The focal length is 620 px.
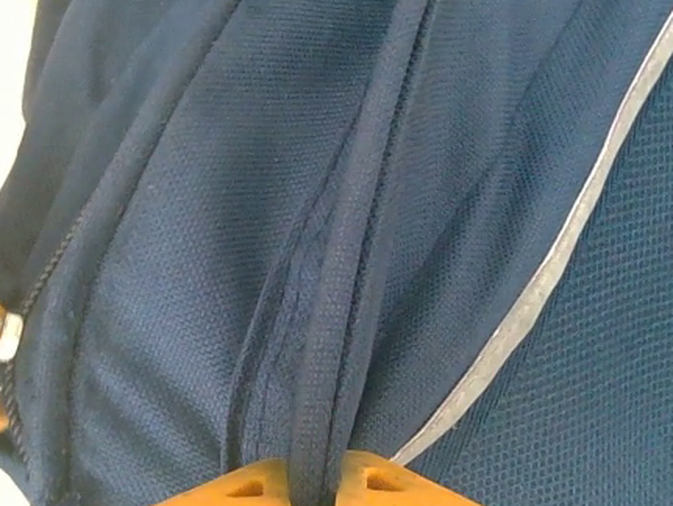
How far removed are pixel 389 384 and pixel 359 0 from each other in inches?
3.01

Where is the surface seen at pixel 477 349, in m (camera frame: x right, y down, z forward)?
(0.027, 0.018, 0.117)

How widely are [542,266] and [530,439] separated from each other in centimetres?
3.4

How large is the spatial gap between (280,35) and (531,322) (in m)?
0.08

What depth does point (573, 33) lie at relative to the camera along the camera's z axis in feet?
0.43

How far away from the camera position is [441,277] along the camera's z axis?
0.12 metres

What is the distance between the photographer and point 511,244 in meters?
0.12

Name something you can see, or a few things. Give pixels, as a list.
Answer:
- bag fabric (333, 281)

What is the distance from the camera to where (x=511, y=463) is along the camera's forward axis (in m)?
0.12

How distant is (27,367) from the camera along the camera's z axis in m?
0.11

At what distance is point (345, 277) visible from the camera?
86 millimetres

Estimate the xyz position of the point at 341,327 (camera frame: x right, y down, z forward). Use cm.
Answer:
(0.1, 1.0, 8.4)

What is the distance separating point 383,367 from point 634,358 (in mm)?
54

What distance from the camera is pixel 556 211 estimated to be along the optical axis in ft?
0.40

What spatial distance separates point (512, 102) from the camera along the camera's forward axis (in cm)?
12.7
